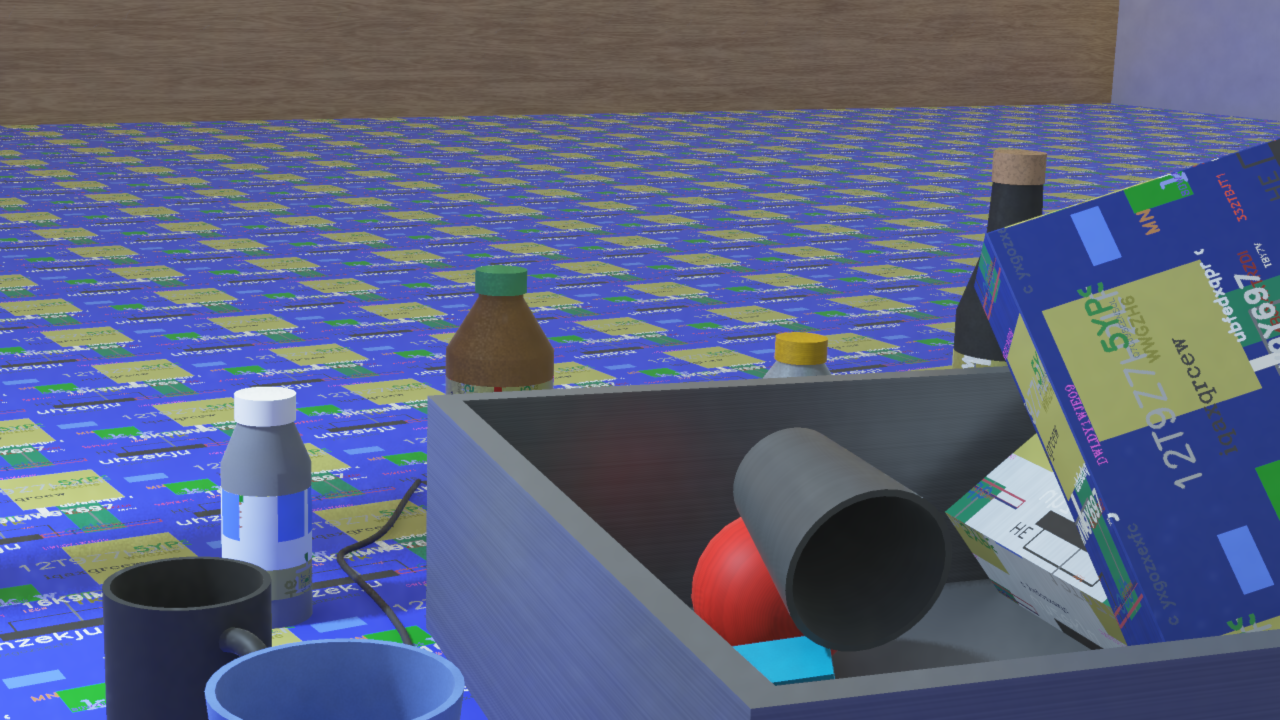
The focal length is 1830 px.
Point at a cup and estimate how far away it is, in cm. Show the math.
Location: (853, 551)
Endpoints: (797, 428), (900, 634)
Size in pixels = sqrt((900 - 797)^2 + (634 - 428)^2) = 230 px
Actual size ≈ 9.5 cm
Depth = focal length * actual size / size in pixels = 1830 * 9.5 / 230 = 75.6 cm
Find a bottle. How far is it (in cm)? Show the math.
Location: (270, 499)
Endpoints: (221, 508), (311, 508)
Size in pixels = 311 - 221 = 90 px
Actual size ≈ 4.4 cm
Depth = focal length * actual size / size in pixels = 1830 * 4.4 / 90 = 89.5 cm
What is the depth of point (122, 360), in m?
1.499
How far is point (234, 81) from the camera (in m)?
3.662
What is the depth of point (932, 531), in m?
0.728
